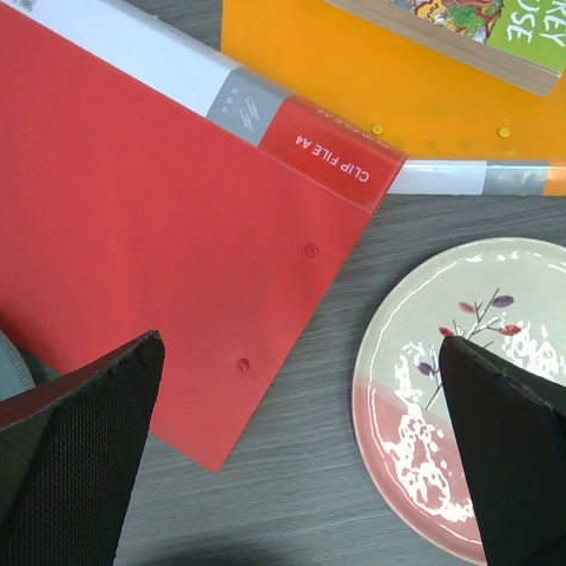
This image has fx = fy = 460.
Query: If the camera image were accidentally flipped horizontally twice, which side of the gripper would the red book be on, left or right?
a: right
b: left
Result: b
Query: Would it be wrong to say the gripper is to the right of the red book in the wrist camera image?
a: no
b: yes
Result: a
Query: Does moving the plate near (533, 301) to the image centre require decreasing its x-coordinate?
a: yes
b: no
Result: a
